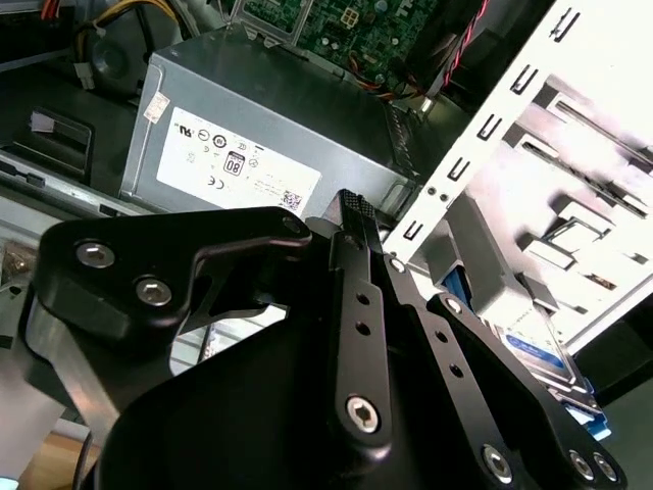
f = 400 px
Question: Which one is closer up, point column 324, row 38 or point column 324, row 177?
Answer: point column 324, row 177

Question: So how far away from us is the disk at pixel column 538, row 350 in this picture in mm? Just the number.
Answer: 326

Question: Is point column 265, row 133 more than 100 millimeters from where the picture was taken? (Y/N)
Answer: Y

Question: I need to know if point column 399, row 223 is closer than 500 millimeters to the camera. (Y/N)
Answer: Y

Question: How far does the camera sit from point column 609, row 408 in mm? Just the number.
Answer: 1682

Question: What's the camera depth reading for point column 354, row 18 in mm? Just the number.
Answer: 281

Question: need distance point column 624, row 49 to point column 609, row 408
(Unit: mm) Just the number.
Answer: 1883

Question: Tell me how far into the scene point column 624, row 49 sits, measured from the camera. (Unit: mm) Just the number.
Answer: 307

